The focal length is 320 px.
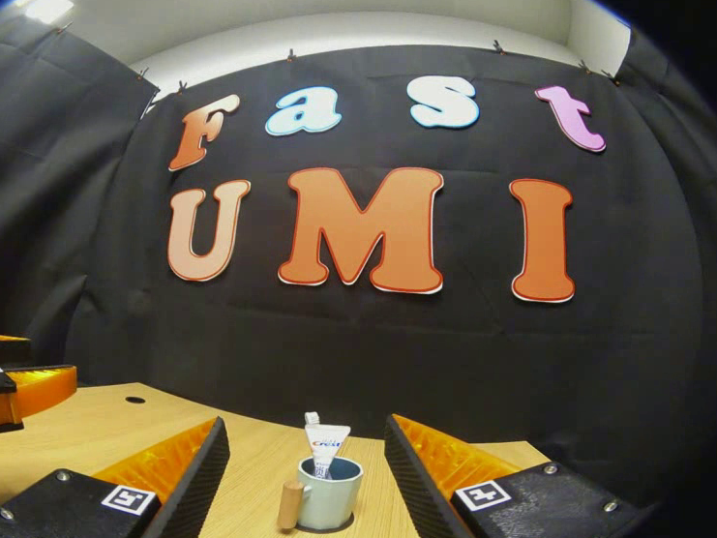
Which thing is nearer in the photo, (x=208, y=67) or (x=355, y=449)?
(x=355, y=449)

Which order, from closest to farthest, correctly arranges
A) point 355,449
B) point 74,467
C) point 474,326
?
point 74,467, point 355,449, point 474,326

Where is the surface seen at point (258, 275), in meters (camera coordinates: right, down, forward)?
(-0.228, 0.015, 0.686)

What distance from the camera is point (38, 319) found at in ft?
1.903

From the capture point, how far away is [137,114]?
87.4cm

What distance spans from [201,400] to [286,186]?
2.155ft

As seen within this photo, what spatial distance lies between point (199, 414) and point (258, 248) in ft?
1.543

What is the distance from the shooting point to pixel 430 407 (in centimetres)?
56.1

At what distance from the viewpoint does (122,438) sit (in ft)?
1.037

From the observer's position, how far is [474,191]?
616mm

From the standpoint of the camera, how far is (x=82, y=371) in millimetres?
676

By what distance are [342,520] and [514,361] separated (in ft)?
1.504

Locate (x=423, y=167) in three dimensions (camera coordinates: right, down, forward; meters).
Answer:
(0.151, -0.253, 0.647)

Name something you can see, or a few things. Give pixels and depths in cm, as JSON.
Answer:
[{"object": "cup", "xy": [332, 498], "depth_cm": 23.0}, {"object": "wooden handle", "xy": [291, 503], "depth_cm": 20.6}]

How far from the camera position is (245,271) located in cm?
69.7

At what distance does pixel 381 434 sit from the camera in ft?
1.853

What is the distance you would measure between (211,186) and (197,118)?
1.243ft

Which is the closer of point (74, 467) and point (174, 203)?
point (74, 467)
